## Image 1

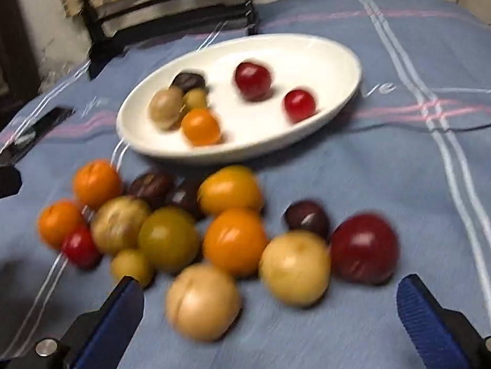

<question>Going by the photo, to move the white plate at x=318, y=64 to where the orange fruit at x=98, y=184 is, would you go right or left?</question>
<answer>Left</answer>
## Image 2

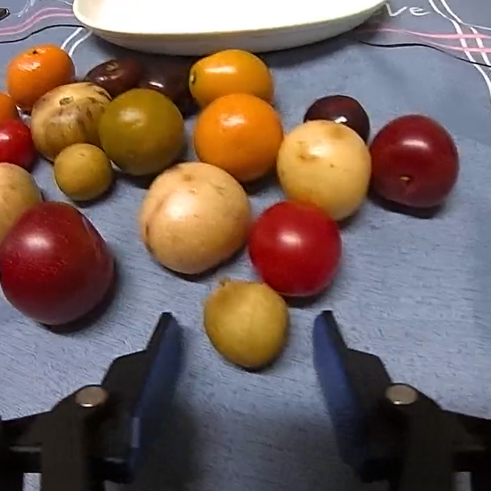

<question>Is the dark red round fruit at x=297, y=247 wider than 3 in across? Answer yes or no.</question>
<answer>No</answer>
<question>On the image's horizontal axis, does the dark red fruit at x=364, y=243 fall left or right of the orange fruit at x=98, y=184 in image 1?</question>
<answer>Right</answer>
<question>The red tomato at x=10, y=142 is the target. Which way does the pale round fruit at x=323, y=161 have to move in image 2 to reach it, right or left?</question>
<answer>Left</answer>
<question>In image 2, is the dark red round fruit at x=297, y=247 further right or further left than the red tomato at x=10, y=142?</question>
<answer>Right</answer>
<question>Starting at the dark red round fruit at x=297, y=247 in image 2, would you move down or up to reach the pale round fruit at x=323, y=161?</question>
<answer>Up</answer>
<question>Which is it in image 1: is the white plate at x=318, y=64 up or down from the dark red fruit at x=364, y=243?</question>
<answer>Up</answer>
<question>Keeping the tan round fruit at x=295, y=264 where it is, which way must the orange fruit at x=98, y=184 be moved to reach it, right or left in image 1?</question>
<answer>Right</answer>
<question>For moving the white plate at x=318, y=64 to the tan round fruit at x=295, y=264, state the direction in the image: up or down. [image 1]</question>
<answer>Down</answer>
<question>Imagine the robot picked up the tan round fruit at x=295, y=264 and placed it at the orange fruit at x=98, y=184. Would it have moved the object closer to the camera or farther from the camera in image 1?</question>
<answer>Farther</answer>
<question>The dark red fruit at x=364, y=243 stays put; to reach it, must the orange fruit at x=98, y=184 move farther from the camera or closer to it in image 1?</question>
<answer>Closer</answer>
